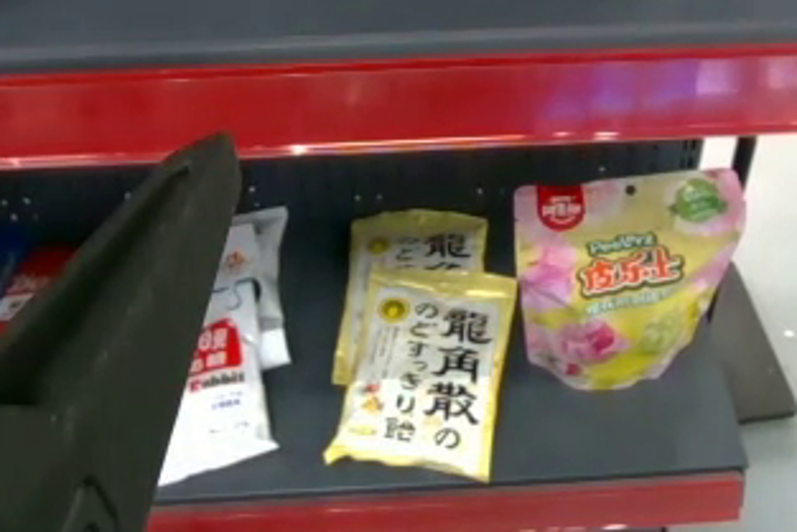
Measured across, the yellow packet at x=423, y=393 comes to 4.8in.
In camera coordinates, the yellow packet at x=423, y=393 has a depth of 28.0in.
